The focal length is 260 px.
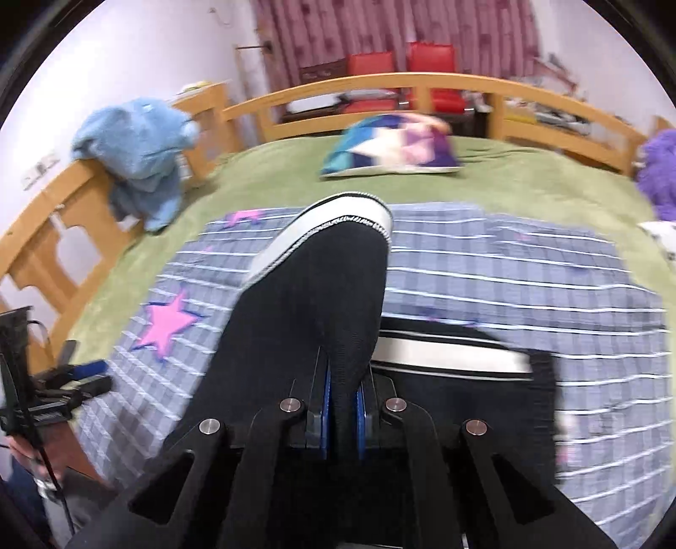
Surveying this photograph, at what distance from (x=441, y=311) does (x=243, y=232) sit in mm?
436

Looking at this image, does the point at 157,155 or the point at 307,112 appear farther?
the point at 307,112

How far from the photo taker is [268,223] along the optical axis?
53.9 centimetres

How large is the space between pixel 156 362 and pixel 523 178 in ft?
2.99

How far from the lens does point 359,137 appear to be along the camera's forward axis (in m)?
0.63

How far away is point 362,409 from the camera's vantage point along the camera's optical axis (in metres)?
0.08

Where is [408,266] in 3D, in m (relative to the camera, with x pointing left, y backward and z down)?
(-0.097, -0.375, -0.031)

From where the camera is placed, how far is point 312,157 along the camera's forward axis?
77.9 cm

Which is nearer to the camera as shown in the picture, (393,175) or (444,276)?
(444,276)

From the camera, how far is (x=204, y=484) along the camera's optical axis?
0.04m

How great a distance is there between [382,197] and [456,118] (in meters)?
1.26

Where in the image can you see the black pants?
(312, 304)

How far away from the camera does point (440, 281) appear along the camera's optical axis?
34.6 cm

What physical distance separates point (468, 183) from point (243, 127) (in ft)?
3.44

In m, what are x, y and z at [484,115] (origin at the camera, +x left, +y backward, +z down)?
(-0.903, -1.207, -1.092)

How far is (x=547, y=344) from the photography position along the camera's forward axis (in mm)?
249

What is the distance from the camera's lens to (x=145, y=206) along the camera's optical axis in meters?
0.65

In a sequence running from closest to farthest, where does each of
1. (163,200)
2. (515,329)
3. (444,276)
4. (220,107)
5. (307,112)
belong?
(515,329), (444,276), (163,200), (220,107), (307,112)
